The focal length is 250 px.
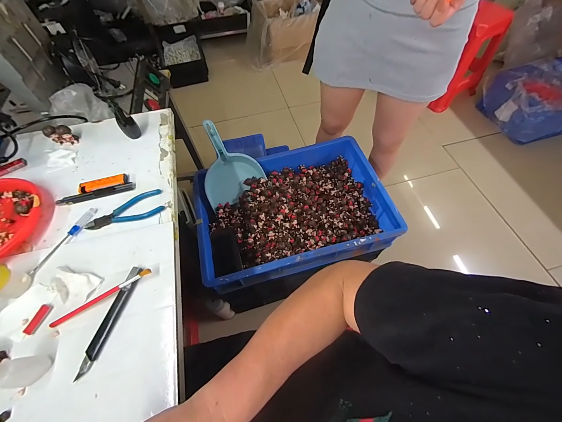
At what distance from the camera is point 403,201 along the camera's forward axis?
1438mm

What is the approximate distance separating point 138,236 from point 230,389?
28.1 centimetres

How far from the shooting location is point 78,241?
0.402 meters

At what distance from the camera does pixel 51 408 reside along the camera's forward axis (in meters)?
0.300

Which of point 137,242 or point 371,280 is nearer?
point 371,280

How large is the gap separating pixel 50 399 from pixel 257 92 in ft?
5.669

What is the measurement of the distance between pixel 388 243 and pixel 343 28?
60.5cm

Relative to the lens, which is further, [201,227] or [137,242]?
[201,227]

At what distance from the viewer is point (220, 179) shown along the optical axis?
821mm

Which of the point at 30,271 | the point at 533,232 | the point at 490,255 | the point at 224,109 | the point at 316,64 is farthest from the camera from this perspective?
the point at 224,109

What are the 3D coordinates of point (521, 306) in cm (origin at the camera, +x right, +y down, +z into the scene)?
(14.6, 5.8, 15.0)

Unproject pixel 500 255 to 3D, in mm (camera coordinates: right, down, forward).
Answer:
(1117, 225, 1250)

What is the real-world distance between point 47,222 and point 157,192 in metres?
0.186

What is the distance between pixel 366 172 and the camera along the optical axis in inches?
32.61

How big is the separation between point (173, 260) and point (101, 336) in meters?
0.129

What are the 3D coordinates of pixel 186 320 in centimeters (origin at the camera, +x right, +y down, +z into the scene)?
(-34.9, 40.5, 91.0)

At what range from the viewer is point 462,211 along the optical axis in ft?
4.612

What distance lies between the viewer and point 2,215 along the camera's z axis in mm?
421

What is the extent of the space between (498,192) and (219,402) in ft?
5.134

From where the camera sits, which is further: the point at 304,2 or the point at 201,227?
the point at 304,2

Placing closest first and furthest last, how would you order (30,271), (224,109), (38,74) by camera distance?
(30,271), (38,74), (224,109)

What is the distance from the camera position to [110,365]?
32.2 centimetres

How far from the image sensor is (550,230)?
3.670ft
